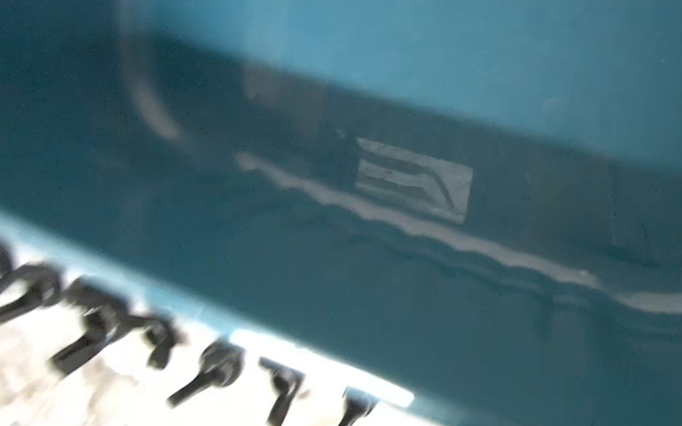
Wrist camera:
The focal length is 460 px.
**Question:** Using depth, how far is the spot at pixel [351, 38] from the spot at pixel [168, 69] in centimetres? No need to be exact. Tell me briefly.
**Answer:** They're about 7 centimetres apart.

**Question:** Using depth, how far is the spot at pixel [396, 420] from the spot at pixel [154, 157] in centimetres? No need to be exact. Tell me briefly.
**Answer:** They're about 11 centimetres apart.

**Question:** Using depth, how far is the spot at pixel [362, 176] from the spot at pixel [84, 304] in centimetres? No need to be exact. Tell me briefly.
**Answer:** They're about 13 centimetres apart.

**Question:** Depth ordering question: the spot at pixel [84, 304] in front of the spot at pixel [396, 420] relative to the camera? Return a boolean.
**Answer:** False

**Question:** How far is the spot at pixel [235, 136] from me, looking through this camera in centimetres? No need to be exact. Tell me briefly.
**Answer:** Roughly 17 centimetres.

**Question:** Looking at this photo, is the spot at pixel [351, 38] farther from the camera than the spot at pixel [168, 69]? Return a boolean.
**Answer:** False

